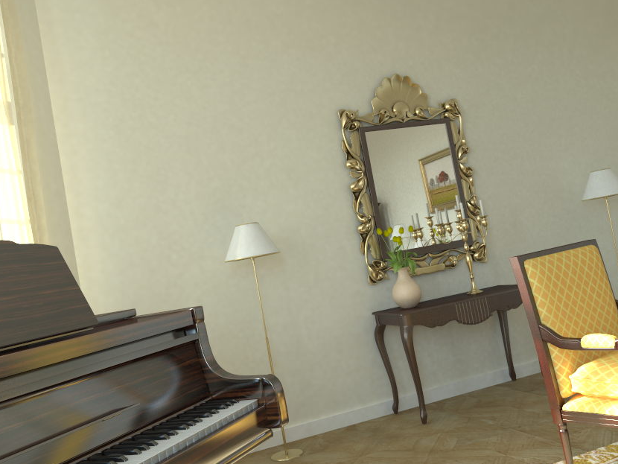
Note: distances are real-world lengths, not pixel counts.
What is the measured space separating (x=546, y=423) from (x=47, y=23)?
4145mm

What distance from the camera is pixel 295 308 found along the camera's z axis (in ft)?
15.8

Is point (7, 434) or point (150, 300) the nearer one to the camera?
point (7, 434)

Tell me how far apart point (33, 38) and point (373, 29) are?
2.53 metres

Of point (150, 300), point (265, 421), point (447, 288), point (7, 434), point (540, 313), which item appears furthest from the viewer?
point (447, 288)

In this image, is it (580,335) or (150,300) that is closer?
(580,335)

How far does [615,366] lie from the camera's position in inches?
112

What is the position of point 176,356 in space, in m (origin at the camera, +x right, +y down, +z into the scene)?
(-0.41, 0.38, 2.04)

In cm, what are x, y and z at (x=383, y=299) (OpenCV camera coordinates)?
(57, 51, 505)

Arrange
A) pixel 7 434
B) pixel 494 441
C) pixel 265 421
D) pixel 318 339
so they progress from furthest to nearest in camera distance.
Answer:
pixel 318 339, pixel 494 441, pixel 265 421, pixel 7 434

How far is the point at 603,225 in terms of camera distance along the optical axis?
5.82 m

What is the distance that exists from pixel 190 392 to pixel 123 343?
0.32 meters

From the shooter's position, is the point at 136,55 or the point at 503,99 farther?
the point at 503,99

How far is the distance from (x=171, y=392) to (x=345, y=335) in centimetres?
305

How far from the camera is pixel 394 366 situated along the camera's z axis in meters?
5.03

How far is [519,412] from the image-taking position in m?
4.38

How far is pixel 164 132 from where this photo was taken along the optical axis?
4.63 meters

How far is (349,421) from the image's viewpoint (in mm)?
4847

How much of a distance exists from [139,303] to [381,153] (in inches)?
83.8

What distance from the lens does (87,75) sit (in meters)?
4.49

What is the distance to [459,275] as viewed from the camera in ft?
17.4

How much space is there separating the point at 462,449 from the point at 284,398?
7.14 ft

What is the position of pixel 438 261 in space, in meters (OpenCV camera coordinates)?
(1.03, 0.23, 5.21)
